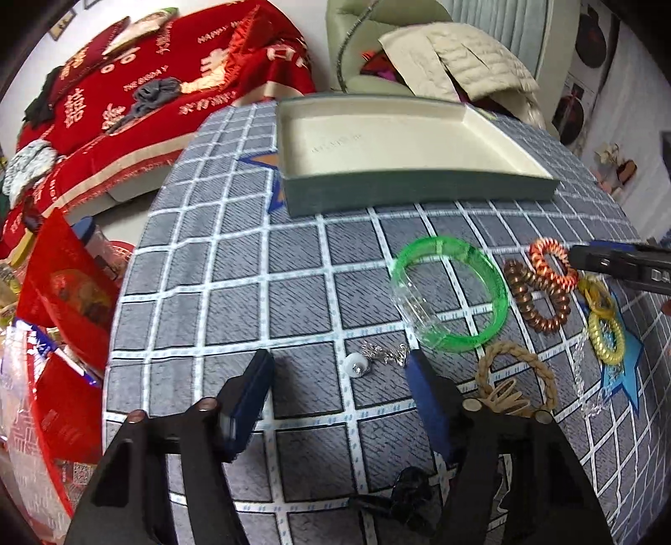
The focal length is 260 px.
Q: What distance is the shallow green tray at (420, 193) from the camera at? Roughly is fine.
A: 18 centimetres.
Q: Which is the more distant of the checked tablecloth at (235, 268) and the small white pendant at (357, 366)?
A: The checked tablecloth.
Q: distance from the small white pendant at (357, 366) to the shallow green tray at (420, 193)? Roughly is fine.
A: 14 centimetres.
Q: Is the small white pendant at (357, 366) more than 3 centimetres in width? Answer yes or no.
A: No.
